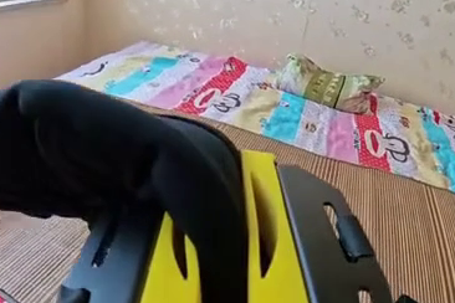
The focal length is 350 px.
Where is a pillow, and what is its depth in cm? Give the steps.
Location: (301, 76)
Endpoints: (280, 72), (370, 96)
Size in pixels = sqrt((370 - 280)^2 + (96 - 72)^2) = 93 px
Real size ≈ 51.8 cm
Depth = focal length * real size / size in pixels = 350 * 51.8 / 93 = 194.9 cm
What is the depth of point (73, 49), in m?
2.427
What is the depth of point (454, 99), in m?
1.871
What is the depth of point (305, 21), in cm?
200.8
